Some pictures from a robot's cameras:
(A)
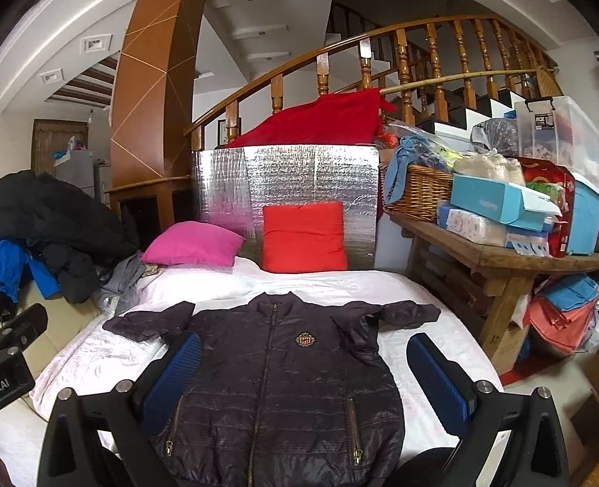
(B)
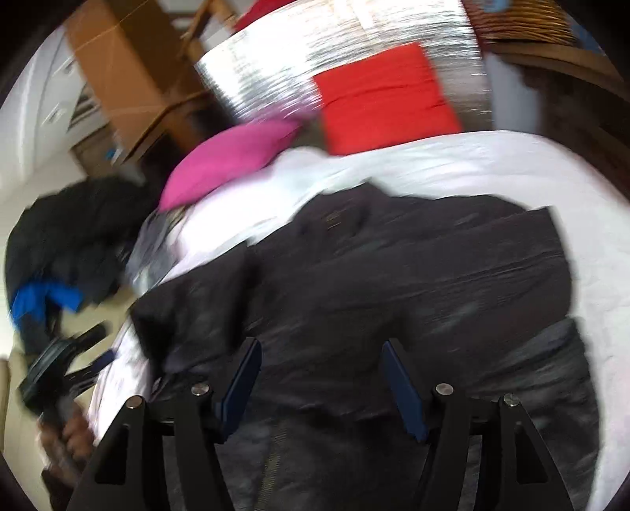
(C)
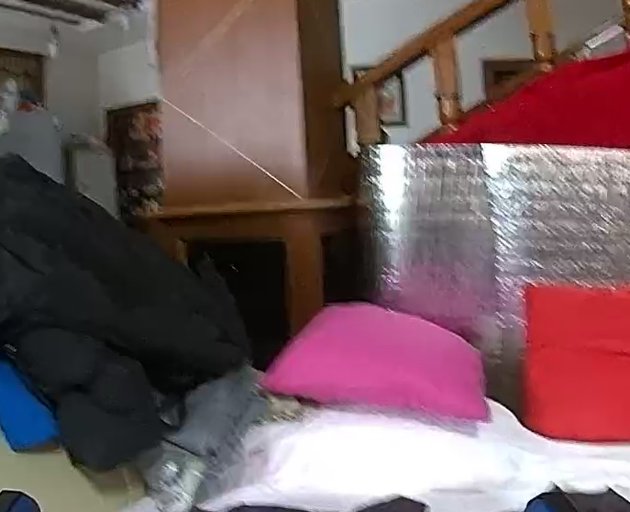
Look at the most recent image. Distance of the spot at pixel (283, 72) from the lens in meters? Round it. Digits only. 1.19
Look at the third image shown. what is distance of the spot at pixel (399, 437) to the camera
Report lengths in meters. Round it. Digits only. 0.90
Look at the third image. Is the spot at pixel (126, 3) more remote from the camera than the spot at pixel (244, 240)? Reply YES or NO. YES
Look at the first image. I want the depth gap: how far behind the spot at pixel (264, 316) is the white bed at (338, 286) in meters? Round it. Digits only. 0.23
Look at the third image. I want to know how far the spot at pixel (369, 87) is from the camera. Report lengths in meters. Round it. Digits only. 1.38
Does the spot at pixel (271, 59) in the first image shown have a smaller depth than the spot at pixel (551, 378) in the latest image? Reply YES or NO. NO
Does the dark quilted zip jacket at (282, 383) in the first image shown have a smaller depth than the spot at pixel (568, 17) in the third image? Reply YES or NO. YES
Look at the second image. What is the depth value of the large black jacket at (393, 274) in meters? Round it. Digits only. 0.24
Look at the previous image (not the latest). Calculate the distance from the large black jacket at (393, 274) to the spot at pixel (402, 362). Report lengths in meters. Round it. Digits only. 0.16
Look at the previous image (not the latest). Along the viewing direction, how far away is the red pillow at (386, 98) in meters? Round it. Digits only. 0.53
